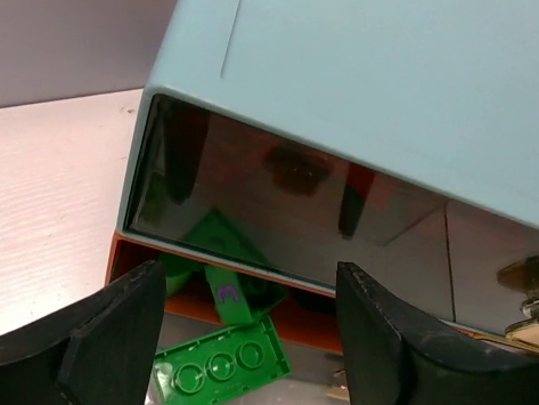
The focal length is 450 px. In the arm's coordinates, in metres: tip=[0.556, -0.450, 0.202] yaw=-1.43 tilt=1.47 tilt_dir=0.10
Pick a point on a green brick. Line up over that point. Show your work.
Green brick: pixel (222, 367)
Spot straight below the gripper: (192, 337)
Error right in the picture ≈ 0.017 m
Error up in the picture ≈ -0.010 m
Picture right, in the arm's axes = (cos(yaw), sin(yaw)) = (cos(-1.43), sin(-1.43)) = (0.140, -0.990)
Picture up, in the arm's axes = (-sin(yaw), cos(yaw)) = (0.990, 0.140)
Move = error right × picture right + error up × picture up = 0.017 × (0.140, -0.990) + (-0.010) × (0.990, 0.140) = (-0.008, -0.018) m
Goal = tip + move = (0.556, -0.450) + (-0.008, -0.018) = (0.548, -0.468) m
Length of the move = √((-0.008)² + (-0.018)²) = 0.01970 m
Lined up before moving (within 0.02 m)? 0.01970 < 0.02, so yes
